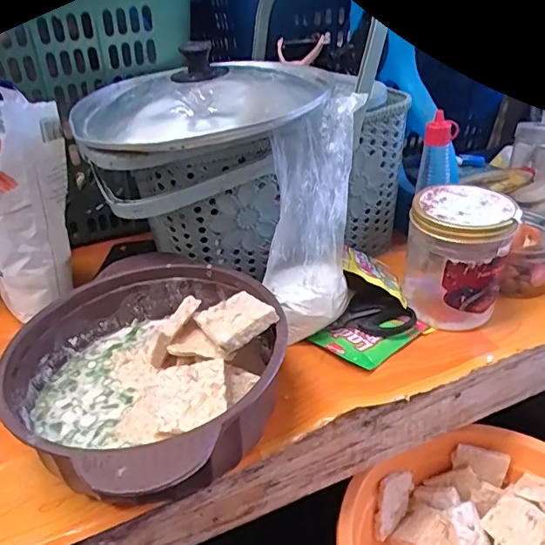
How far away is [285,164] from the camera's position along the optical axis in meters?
0.433

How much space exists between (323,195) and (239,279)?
10.2cm

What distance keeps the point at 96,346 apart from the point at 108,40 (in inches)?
13.18

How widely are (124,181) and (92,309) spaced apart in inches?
10.10

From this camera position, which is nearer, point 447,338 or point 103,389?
point 103,389

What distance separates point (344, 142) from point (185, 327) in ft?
0.655

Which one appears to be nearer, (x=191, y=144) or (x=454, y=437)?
(x=191, y=144)

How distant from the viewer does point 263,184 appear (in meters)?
0.474

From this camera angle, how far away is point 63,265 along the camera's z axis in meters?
0.525

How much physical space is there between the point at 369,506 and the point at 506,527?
0.423 ft

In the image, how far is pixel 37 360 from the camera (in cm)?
41.1

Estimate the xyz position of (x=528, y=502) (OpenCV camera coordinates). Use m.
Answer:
(0.247, 0.222, 0.488)

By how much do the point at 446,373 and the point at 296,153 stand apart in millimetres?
229

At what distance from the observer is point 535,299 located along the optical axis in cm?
50.5

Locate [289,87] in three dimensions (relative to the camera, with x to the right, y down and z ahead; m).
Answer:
(0.016, -0.170, 0.466)

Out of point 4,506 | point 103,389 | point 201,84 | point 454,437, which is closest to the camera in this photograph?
point 4,506

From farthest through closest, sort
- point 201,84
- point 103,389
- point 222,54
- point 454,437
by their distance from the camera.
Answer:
1. point 222,54
2. point 454,437
3. point 201,84
4. point 103,389

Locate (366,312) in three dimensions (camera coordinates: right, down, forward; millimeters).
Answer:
(90, 39, 485)

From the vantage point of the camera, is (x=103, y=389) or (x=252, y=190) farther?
(x=252, y=190)

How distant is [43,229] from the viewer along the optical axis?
0.490 m

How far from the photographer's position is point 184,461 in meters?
0.277

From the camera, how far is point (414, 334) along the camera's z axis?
0.471 metres

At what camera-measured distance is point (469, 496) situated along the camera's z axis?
52.5cm
